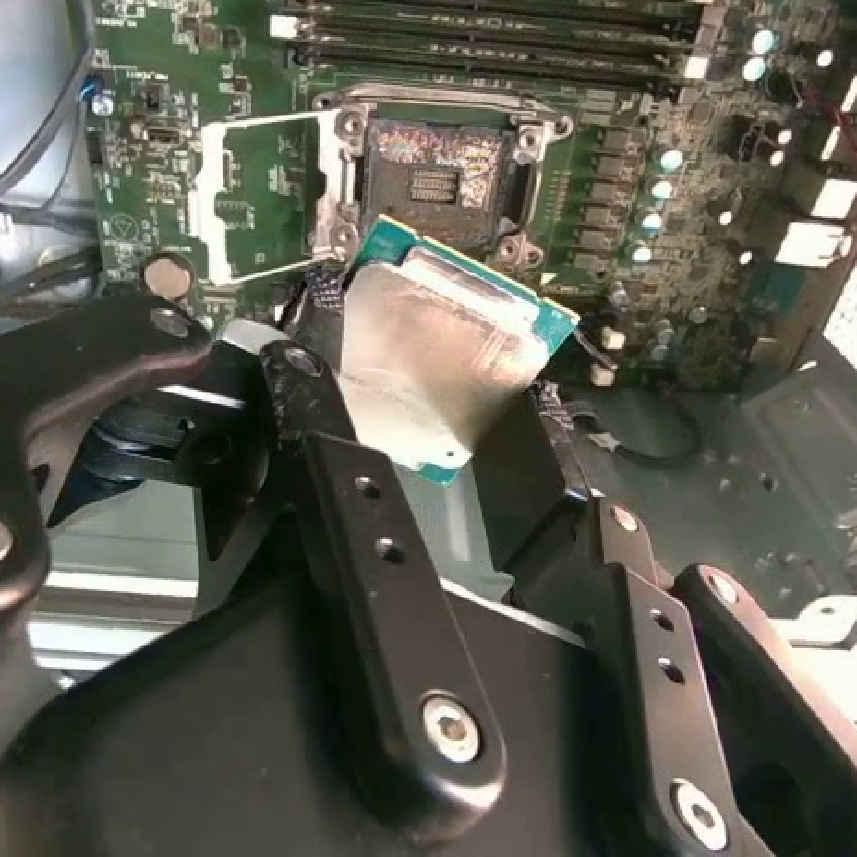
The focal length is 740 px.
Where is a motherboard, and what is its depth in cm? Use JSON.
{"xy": [590, 128], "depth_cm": 28.9}
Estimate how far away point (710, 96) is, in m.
0.282
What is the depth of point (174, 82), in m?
0.283
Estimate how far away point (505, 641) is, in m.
0.084
